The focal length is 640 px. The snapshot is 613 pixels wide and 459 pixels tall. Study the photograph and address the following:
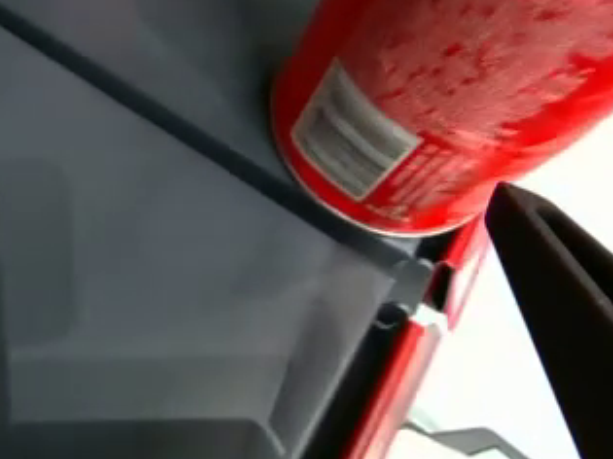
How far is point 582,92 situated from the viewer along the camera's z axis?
111 millimetres

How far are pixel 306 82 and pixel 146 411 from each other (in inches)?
3.29

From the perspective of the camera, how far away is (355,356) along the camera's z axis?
16.0 centimetres

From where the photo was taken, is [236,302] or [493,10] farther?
[236,302]

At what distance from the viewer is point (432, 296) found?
6.89 inches

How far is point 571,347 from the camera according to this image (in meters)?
0.109

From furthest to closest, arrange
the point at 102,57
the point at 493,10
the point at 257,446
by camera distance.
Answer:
the point at 102,57
the point at 257,446
the point at 493,10

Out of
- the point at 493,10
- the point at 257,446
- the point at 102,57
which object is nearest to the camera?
the point at 493,10

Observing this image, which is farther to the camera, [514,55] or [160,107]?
[160,107]

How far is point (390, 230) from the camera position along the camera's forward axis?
0.169 m

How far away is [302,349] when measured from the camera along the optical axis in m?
0.157

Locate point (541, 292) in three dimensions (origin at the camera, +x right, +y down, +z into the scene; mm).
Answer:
(39, 11, 118)

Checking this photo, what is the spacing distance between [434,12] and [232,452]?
9.9cm

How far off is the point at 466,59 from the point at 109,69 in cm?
9.9

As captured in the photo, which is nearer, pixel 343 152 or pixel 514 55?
pixel 514 55

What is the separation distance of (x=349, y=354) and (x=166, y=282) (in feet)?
0.156

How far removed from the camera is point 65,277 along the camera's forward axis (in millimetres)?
146

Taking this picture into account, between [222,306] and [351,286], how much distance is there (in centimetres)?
3.3

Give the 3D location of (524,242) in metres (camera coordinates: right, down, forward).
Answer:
(0.038, 0.002, 0.124)

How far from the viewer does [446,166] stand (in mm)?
138

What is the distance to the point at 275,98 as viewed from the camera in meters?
0.172

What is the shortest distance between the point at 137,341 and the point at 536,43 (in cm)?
10.1

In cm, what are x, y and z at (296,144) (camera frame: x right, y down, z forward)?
(-0.3, -2.1, 16.4)
